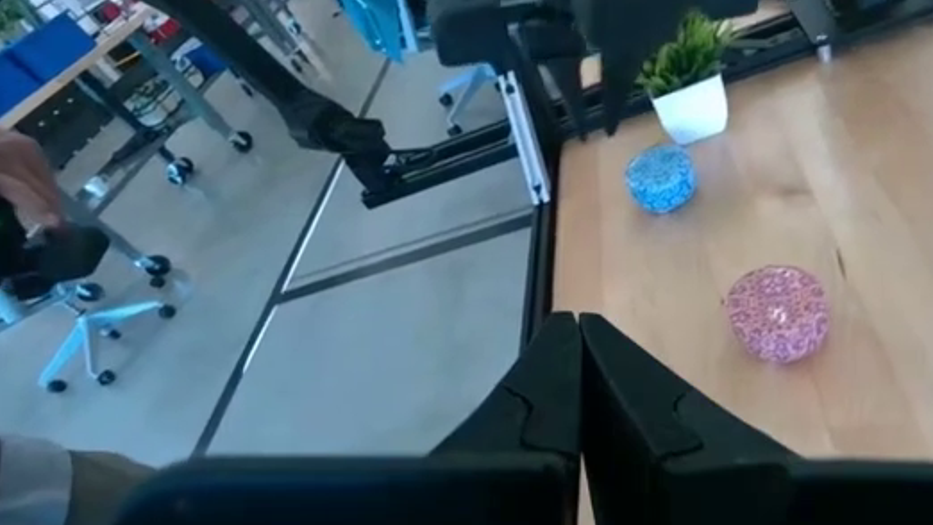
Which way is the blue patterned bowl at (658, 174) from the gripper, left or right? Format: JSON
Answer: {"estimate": "right"}
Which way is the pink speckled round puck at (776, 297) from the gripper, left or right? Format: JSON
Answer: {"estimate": "right"}
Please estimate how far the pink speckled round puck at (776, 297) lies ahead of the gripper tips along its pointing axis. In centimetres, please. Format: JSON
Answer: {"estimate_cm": 24.9}
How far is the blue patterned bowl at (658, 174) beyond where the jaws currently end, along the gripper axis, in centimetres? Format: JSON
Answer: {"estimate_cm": 41.8}
